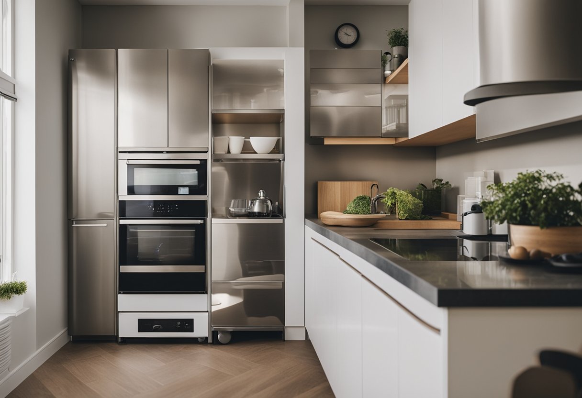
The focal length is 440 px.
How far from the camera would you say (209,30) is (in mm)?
3652

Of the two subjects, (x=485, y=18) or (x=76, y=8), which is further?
(x=76, y=8)

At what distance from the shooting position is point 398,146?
3.63m

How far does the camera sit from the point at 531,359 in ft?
2.96

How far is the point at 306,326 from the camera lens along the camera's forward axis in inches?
125

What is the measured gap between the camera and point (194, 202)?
10.5 ft

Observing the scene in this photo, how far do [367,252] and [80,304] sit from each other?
8.25ft

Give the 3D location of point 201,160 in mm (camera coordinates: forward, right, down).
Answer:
(3174, -645, -280)

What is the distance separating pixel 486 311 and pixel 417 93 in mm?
2037

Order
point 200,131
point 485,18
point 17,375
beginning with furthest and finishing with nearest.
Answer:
1. point 200,131
2. point 17,375
3. point 485,18

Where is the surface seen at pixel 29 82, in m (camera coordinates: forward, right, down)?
(2.72, -1.61, -0.72)

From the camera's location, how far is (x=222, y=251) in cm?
318

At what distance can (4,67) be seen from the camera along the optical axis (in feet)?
8.77

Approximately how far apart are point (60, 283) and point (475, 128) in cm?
288

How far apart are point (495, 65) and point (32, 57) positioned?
2627mm

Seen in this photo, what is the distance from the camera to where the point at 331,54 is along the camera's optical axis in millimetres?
3305

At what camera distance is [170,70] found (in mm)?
3160

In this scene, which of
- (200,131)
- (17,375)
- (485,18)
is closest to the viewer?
(485,18)

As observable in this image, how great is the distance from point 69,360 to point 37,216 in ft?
3.15

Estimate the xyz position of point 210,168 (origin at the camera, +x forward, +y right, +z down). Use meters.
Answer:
(3.19, -0.58, -0.22)

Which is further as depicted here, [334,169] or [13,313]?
[334,169]

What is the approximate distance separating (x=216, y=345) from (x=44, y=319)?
3.72 feet

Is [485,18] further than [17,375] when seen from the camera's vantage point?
No
